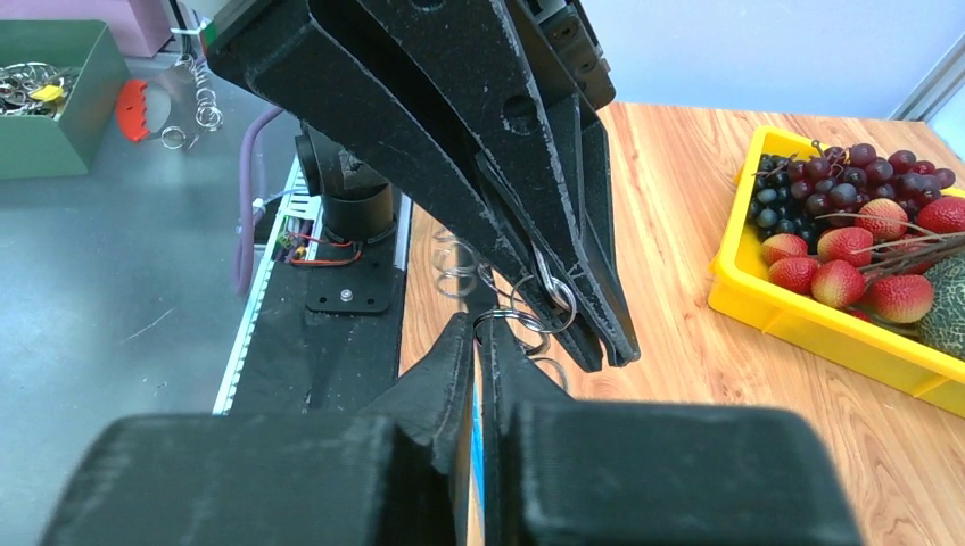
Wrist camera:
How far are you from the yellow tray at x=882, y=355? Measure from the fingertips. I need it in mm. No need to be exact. 416 millimeters
